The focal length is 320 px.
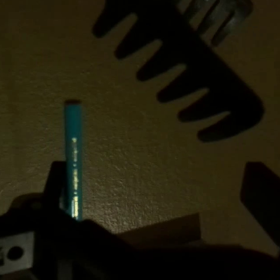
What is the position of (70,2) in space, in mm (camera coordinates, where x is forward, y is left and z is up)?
(261, 57, 113)

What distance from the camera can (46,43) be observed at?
0.26 metres

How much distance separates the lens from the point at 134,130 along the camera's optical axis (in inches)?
12.54

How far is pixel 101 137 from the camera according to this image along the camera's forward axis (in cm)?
30.7

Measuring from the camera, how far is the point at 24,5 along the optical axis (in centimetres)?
24.7

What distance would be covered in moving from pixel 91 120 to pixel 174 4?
7.60 inches

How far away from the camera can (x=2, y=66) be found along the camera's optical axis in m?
0.25

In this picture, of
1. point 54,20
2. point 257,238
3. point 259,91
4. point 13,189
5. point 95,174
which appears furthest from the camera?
point 257,238

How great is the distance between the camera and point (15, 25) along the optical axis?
0.25 m

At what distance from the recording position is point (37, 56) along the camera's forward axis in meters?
0.26

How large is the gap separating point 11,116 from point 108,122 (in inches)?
3.50

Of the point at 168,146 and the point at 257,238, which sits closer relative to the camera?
the point at 168,146

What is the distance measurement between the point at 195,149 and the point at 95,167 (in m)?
0.11

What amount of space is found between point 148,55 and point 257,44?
119 mm

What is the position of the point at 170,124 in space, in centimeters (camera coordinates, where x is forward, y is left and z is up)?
(33.3, -3.0, 1.6)

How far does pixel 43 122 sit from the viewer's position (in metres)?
0.28

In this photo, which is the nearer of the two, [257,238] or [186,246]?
[186,246]
